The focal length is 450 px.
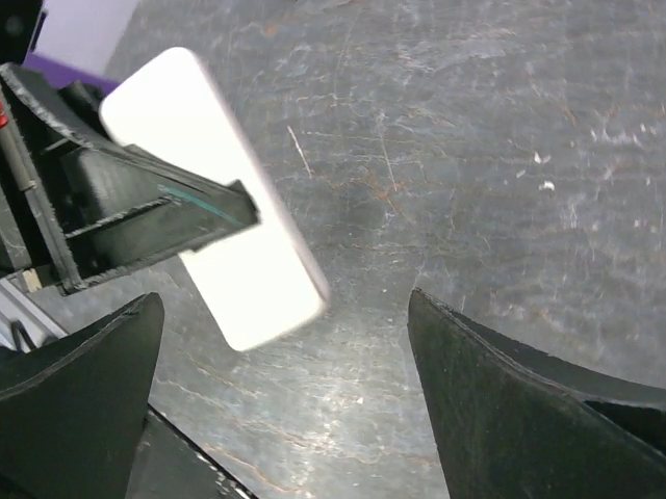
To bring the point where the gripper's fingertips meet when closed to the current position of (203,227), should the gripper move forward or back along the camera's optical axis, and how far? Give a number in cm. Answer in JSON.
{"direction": "forward", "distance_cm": 4.1}

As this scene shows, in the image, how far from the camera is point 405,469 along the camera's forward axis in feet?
1.191

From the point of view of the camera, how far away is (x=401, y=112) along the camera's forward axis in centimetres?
43.6

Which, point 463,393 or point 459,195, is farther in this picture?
point 459,195

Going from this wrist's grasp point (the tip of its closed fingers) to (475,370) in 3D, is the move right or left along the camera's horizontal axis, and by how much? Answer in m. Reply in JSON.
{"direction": "right", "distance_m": 0.047}

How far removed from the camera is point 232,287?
0.652 feet

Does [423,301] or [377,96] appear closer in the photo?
[423,301]

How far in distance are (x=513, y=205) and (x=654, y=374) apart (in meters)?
0.151

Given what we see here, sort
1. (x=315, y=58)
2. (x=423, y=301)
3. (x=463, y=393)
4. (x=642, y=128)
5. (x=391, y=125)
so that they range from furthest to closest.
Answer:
(x=315, y=58) > (x=391, y=125) > (x=642, y=128) > (x=423, y=301) > (x=463, y=393)

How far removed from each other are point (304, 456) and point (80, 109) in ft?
1.077

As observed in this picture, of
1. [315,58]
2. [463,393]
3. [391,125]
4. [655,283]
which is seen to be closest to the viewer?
[463,393]

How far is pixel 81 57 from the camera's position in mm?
621

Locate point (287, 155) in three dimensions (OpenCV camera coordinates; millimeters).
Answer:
(-49, -99, 472)

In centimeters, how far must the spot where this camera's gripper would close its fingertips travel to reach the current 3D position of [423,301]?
4.4

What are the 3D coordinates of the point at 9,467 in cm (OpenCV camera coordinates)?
(-4.9, 3.3, 6.3)

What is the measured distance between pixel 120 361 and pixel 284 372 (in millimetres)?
323

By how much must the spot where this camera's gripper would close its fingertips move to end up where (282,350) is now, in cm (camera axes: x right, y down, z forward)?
(-3.2, 7.8, 27.4)

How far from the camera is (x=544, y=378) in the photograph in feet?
0.266

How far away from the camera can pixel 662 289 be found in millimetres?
334

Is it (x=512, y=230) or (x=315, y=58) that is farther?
(x=315, y=58)

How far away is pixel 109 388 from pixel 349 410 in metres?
0.314

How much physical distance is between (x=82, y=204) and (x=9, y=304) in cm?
52.1

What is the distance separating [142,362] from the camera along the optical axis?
12.4cm

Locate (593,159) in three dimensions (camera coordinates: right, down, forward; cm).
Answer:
(20.1, -7.0, 36.9)

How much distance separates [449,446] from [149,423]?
1.397ft

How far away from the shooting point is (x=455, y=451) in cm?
11.2

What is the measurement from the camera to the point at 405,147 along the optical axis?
0.427m
